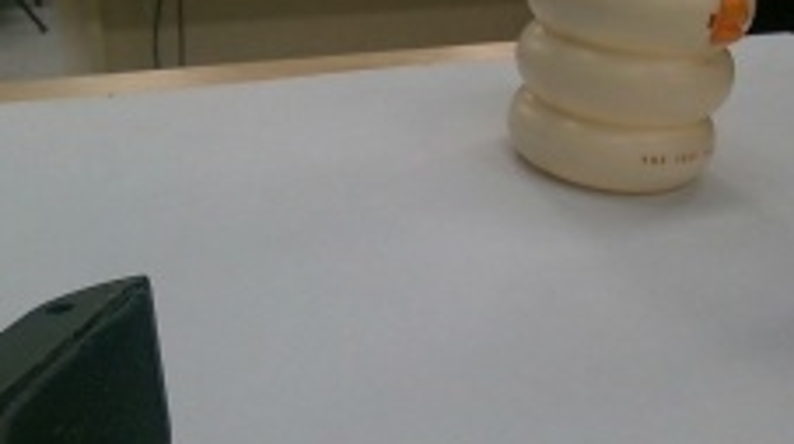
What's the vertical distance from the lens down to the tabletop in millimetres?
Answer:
146 mm
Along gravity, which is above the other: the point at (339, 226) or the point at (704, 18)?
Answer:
The point at (704, 18)
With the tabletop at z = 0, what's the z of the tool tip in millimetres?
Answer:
85 mm
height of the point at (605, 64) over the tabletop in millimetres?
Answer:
60 mm
